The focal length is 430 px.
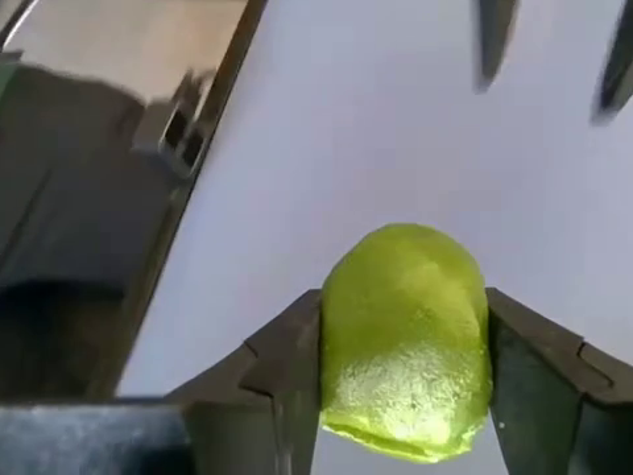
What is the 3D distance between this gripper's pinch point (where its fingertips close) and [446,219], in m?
0.213

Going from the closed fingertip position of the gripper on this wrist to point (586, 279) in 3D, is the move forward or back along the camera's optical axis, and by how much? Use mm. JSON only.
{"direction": "forward", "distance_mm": 159}

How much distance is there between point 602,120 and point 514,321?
0.312 m

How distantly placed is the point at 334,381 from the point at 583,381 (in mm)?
47

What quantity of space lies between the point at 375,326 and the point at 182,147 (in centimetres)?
28.9

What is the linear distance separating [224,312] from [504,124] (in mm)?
257

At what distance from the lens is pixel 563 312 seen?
262 mm

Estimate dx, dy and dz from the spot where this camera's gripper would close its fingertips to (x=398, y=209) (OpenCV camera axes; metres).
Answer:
(0.042, -0.040, 0.209)

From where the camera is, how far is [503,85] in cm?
34.4

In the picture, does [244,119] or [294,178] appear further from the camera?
[244,119]

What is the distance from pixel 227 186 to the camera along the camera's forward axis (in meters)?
0.358

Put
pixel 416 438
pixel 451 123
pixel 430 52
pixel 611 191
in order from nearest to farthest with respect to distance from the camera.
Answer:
pixel 416 438
pixel 611 191
pixel 451 123
pixel 430 52

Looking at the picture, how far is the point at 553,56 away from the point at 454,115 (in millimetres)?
104

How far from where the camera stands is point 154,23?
1799mm

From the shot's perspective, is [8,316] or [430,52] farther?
[8,316]

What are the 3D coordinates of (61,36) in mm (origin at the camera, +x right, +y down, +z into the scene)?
(-1063, -842, 1875)

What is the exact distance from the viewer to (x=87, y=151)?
1.572 ft

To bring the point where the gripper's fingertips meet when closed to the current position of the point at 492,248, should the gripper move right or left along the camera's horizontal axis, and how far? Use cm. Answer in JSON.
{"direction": "right", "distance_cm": 10.3}

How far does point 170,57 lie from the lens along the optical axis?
66.34 inches

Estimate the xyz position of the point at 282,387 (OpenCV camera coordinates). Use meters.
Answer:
(-0.005, 0.022, 0.063)

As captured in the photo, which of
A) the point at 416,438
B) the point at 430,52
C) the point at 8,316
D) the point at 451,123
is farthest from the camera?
the point at 8,316

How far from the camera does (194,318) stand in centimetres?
31.5

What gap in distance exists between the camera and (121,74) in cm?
169.5

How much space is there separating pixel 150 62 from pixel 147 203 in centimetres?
153.0

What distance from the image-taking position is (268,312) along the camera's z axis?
0.305 meters

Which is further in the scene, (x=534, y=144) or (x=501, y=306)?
(x=534, y=144)

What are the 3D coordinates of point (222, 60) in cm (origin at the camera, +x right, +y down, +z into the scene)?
(-8.9, -17.0, 41.9)
